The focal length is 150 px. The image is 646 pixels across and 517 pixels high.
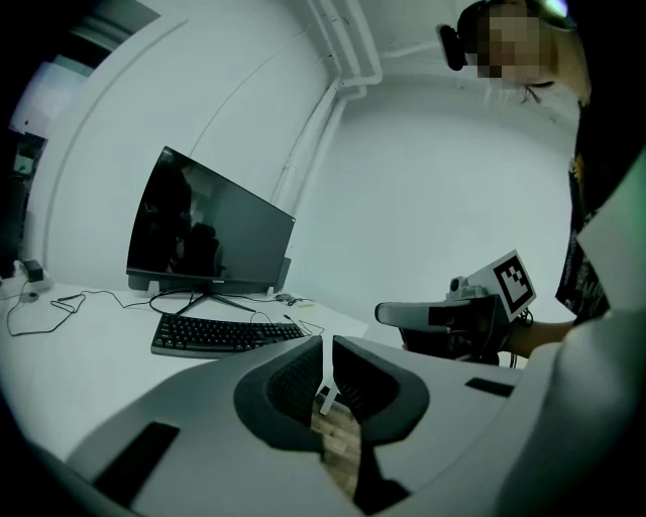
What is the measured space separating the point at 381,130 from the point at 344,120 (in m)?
0.447

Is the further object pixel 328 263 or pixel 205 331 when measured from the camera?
pixel 328 263

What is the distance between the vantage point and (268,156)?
79.7cm

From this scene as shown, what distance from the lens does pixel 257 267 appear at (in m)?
0.654

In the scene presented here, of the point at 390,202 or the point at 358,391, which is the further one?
the point at 390,202

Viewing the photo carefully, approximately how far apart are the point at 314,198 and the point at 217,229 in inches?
36.06

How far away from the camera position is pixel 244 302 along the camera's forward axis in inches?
26.20

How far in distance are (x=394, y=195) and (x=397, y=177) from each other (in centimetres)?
15.7

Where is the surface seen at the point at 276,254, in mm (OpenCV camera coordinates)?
(-244, -24, 731)

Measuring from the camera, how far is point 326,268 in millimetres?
1114

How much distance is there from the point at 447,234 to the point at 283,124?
1284 mm

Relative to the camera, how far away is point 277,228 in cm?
69.7

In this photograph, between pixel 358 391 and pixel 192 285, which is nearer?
pixel 358 391

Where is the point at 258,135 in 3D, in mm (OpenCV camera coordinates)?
(-380, -708, 689)

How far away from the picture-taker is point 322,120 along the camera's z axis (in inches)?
42.52

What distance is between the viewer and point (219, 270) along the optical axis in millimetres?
501

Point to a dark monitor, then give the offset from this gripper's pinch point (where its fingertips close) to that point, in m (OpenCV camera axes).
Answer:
(207,227), offset (-0.401, -0.161, 0.320)

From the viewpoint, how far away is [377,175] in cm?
104.2
